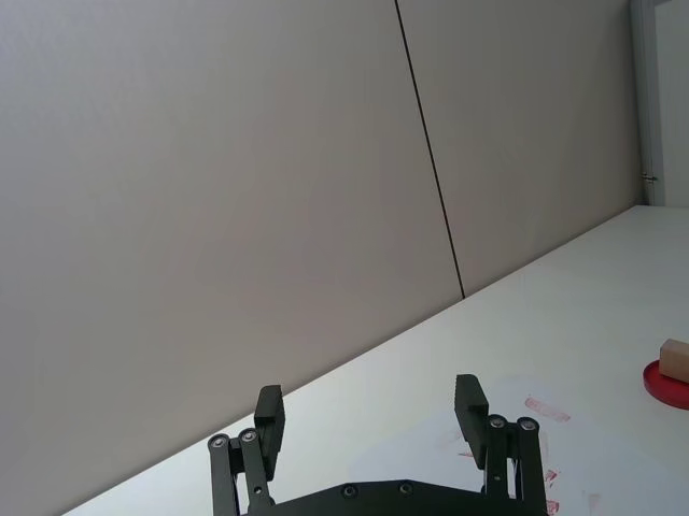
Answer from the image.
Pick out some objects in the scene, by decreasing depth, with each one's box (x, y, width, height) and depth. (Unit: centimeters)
red round lid: [643, 360, 46, 50]; 35.9 cm
white paper sheet: [350, 377, 339, 139]; 32.0 cm

